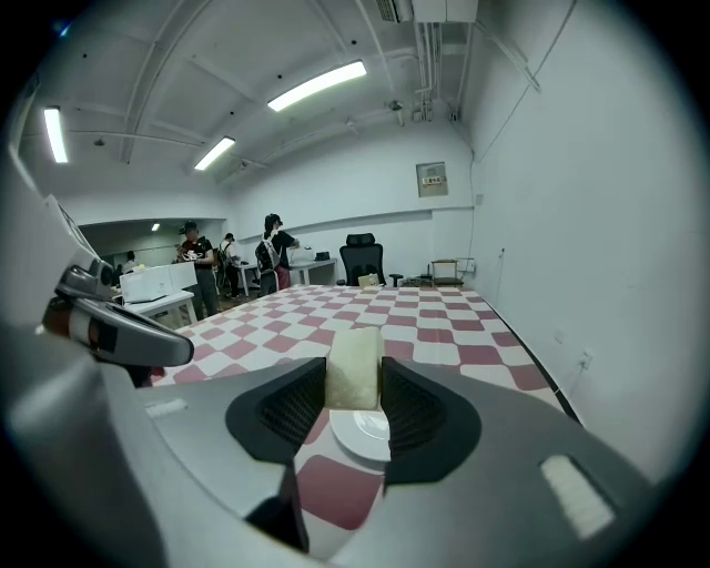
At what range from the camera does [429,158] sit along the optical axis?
2.169 meters

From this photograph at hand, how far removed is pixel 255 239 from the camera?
386.9cm

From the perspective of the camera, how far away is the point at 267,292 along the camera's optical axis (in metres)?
2.124

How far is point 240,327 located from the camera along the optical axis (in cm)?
47.6

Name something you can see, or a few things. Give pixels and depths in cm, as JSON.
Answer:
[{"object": "plate", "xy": [371, 434], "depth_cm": 15.8}]

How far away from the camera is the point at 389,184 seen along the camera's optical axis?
2486mm

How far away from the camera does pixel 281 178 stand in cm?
315.1

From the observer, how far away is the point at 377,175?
8.257 feet

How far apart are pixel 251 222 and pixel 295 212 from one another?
1502mm

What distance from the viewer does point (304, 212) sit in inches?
123.59

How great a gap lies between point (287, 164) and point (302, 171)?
45.8cm

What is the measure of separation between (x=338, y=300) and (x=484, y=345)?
540 millimetres

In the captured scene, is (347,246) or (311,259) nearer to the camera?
(347,246)

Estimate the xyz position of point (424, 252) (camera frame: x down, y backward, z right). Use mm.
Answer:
(-435, -2596, 1122)

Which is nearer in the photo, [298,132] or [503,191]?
[503,191]

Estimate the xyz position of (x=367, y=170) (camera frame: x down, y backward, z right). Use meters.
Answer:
(-1.839, -2.546, 0.213)

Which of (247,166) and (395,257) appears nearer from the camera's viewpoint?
(395,257)

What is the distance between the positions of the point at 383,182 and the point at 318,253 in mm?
1614
